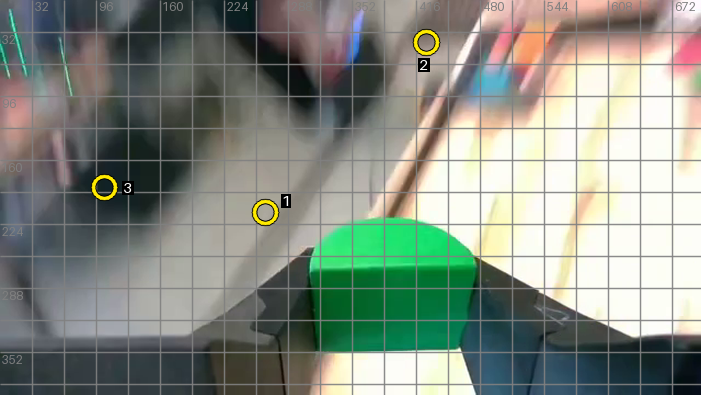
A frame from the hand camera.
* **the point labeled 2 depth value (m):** 2.3
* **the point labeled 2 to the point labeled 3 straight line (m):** 2.4
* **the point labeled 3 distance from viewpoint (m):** 2.5
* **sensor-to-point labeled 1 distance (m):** 2.1
